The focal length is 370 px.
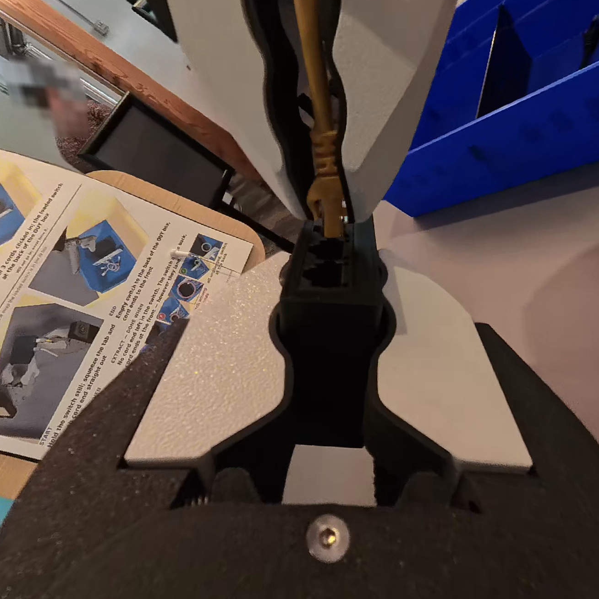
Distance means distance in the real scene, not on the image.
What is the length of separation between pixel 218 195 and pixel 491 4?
776 mm

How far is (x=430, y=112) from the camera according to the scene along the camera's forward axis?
499 millimetres

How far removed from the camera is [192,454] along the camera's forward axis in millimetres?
67

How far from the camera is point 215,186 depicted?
1019 millimetres

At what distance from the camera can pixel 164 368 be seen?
83 millimetres

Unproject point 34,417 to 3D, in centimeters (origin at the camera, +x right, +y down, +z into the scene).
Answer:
(-25.0, 11.0, 38.5)

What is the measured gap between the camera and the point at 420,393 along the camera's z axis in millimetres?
74

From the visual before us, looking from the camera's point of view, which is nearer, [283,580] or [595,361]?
[283,580]

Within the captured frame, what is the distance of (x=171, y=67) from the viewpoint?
15.607ft

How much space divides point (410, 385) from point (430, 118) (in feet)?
1.74

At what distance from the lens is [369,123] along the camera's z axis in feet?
0.27

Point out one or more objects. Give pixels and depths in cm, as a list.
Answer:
- switch (333, 311): 8.5 cm
- table (560, 316): 26.7 cm
- printed instruction sheet (36, 282): 41.1 cm

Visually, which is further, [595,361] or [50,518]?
[595,361]

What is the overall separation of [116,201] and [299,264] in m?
0.42

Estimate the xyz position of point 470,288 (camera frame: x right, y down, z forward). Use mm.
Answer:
(167, -12, 345)

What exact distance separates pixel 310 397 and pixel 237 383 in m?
0.03

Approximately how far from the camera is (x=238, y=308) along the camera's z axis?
0.10 m
